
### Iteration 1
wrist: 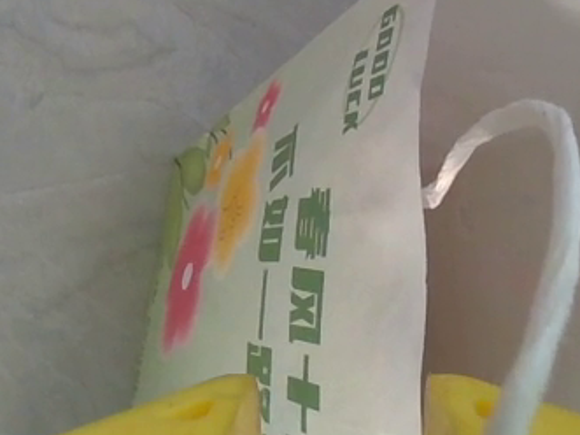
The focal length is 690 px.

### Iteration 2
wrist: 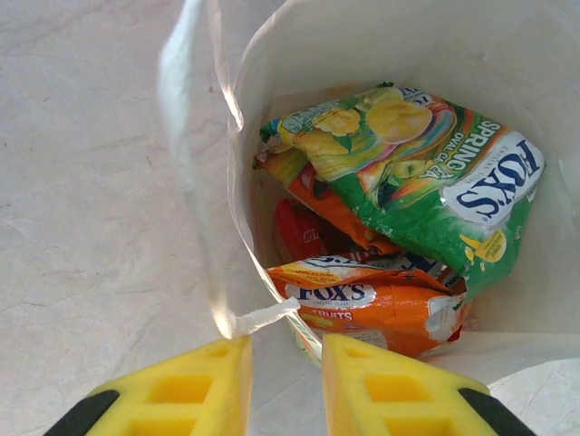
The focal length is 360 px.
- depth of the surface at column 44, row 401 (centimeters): 33
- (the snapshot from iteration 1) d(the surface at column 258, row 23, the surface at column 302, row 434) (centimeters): 32
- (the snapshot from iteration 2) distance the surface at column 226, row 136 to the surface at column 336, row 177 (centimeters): 25
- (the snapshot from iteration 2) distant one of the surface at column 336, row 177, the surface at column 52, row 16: surface at column 52, row 16
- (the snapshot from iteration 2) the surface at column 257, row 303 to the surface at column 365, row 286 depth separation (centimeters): 20
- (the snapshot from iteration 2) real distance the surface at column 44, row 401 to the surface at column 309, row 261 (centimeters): 31
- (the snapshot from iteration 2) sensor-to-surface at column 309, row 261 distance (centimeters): 19
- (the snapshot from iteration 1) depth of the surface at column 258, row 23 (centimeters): 44
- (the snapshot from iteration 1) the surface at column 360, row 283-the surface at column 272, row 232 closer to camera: surface at column 360, row 283
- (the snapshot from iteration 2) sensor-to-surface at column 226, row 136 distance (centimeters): 41
